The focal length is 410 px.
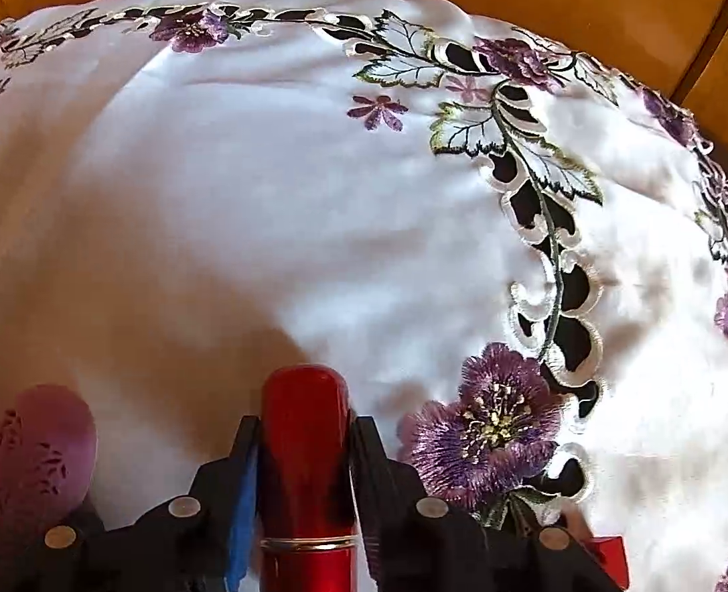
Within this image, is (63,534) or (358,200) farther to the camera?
(358,200)

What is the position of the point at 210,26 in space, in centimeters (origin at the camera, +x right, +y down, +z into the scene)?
(-9.0, -17.4, 20.8)

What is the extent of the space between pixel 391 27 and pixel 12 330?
26.4 cm

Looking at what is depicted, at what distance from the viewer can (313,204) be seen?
15.6 cm

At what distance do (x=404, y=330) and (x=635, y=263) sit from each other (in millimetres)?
127

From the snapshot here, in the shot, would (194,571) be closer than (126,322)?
Yes

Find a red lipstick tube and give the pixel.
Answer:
(308, 496)

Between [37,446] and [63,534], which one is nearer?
[63,534]

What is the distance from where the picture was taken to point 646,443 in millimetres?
131

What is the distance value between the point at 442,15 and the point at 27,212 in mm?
284

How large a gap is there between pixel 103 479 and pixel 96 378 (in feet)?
0.113

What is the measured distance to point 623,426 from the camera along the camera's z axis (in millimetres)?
132

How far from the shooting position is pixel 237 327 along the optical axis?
13.0cm

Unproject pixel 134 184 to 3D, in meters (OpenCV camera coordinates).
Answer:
(-0.095, -0.049, 0.149)

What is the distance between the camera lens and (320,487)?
9.4 centimetres

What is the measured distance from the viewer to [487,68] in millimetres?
217

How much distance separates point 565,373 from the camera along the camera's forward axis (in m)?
0.139

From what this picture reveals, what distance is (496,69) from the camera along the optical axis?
0.219 m
